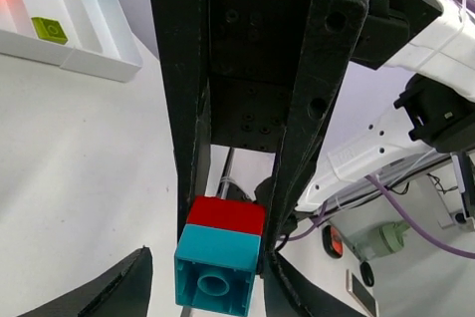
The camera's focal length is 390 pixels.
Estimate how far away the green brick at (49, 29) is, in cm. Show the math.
Actual span ~ 4.1 cm
Opposite edges: (34, 26), (65, 33)
Span in pixels = sqrt((65 - 34)**2 + (33 - 26)**2) = 32 px
Distance from the camera = focal length * actual span / span in pixels = 390 * 4.1 / 32 = 50.0 cm
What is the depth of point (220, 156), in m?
0.774
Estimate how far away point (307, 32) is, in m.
0.143
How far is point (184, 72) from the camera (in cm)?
15.9
